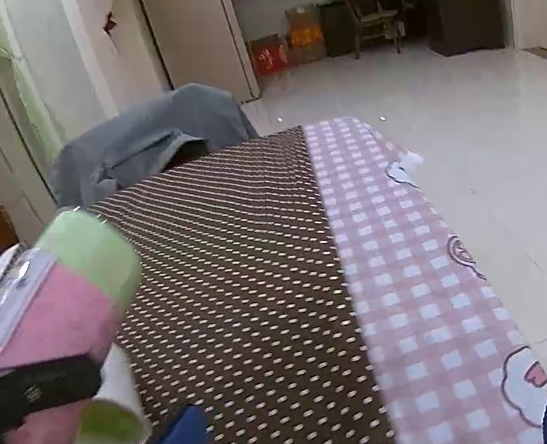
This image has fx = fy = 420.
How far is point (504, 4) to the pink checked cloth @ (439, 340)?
3965 millimeters
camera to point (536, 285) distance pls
1119 millimeters
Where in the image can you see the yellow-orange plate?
The camera can't see the yellow-orange plate from here.
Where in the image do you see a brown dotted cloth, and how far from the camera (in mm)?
(262, 354), 305 millimeters
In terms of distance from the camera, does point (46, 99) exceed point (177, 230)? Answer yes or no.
yes
